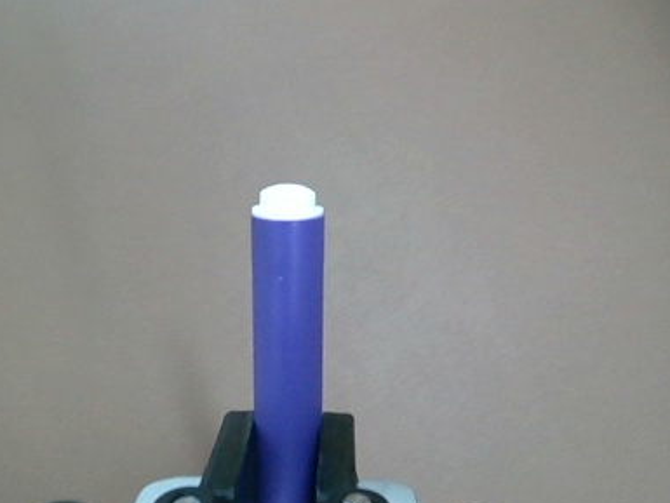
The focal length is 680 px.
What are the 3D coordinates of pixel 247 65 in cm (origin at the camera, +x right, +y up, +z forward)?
(-5.4, 11.7, 41.5)

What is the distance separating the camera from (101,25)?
1.367 ft

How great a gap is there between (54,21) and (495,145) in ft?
0.94

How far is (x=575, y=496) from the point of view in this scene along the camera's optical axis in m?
0.36

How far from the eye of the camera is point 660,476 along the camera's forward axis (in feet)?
1.20

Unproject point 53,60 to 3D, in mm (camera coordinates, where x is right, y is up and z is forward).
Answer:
(-175, 119, 408)

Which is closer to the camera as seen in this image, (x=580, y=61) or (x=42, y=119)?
(x=42, y=119)

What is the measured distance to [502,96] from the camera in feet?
1.37

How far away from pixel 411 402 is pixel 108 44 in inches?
11.14

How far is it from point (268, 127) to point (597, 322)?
0.728ft

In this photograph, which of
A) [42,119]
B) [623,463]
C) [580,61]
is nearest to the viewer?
[623,463]

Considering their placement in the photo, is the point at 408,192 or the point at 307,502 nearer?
the point at 307,502

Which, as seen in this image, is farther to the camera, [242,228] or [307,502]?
[242,228]

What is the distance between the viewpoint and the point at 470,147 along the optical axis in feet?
1.34

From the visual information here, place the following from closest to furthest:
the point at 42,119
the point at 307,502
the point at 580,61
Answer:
the point at 307,502 < the point at 42,119 < the point at 580,61

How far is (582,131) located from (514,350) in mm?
145

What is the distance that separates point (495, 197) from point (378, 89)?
9.8 centimetres

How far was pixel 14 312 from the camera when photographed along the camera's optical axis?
0.37 m

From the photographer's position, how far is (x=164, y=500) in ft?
0.40

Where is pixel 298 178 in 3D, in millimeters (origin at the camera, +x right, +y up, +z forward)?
(-22, 44, 398)

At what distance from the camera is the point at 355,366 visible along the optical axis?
37.3 cm

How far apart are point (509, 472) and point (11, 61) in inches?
14.81

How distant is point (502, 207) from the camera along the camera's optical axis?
40.0 centimetres
